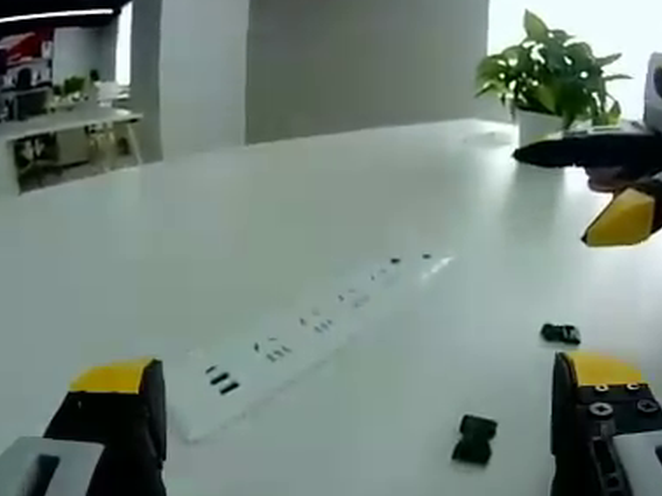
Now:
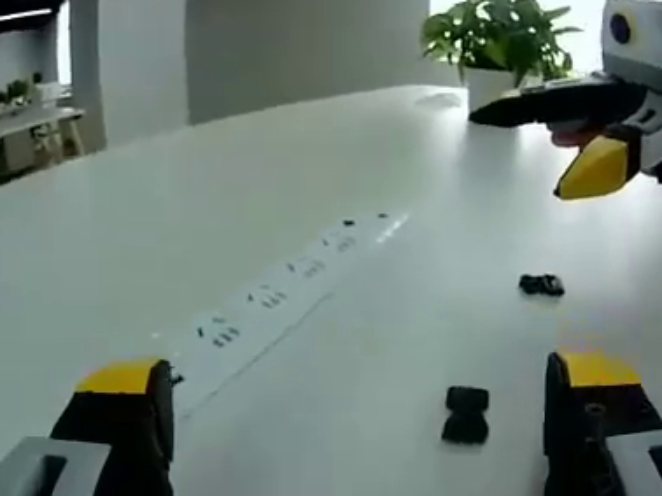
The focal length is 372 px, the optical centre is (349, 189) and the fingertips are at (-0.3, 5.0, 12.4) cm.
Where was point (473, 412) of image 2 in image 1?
[481, 439]
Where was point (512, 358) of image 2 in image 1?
[522, 394]
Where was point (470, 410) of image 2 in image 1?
[478, 437]
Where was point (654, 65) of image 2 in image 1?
out of view
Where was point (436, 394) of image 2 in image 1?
[450, 422]
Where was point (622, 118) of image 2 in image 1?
[655, 171]
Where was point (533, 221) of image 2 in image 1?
[570, 271]
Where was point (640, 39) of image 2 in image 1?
out of view
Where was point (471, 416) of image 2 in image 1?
[479, 441]
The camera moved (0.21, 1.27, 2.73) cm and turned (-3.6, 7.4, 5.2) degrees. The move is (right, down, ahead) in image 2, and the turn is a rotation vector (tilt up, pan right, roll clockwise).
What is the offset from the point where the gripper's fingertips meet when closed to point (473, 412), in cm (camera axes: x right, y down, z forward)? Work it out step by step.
Match in image 1: (481, 439)
Lens distortion: too large to triangulate
Depth by eye ≈ 13.2 cm
Right of the camera ≈ 5.3 cm
Down from the camera ≈ 9.5 cm
From the fingertips = (right, down, depth) − fingertips = (5.3, 9.5, 13.2) − (-0.3, 5.0, 12.4) = (5.6, 4.5, 0.8) cm
If I closed now, would that point be between the fingertips? no
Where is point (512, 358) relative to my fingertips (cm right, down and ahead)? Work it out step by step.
Match in image 1: (522, 394)
Lens distortion: too large to triangulate
Depth by eye ≈ 16.8 cm
Right of the camera ≈ 8.6 cm
Down from the camera ≈ 8.9 cm
From the fingertips = (right, down, depth) − fingertips = (8.6, 8.9, 16.8) − (-0.3, 5.0, 12.4) = (8.9, 3.9, 4.4) cm
If I closed now, would that point be between the fingertips? no
